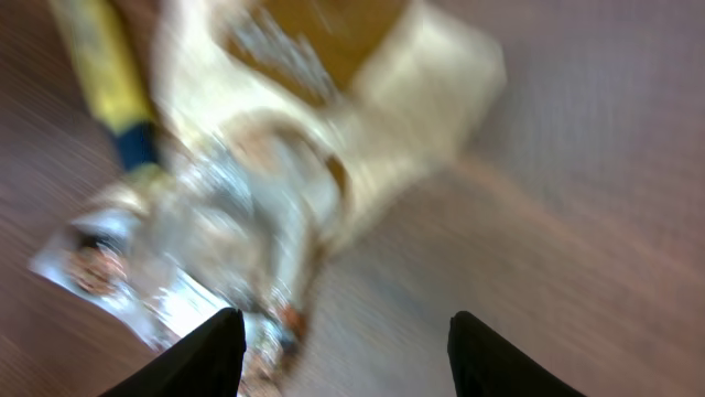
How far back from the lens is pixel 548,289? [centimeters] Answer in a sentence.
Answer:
The camera is separated from pixel 548,289 by 15.8 cm.
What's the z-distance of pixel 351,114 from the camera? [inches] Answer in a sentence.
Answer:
Seen from the camera, pixel 351,114 lies at a depth of 5.6 in.
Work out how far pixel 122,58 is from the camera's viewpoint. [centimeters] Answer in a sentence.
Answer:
Pixel 122,58 is at a depth of 19.1 cm.
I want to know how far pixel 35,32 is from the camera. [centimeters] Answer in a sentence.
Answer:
In this image, the depth of pixel 35,32 is roughly 22.7 cm.
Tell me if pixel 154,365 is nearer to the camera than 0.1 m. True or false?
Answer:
True
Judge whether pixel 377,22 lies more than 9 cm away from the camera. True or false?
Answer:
True
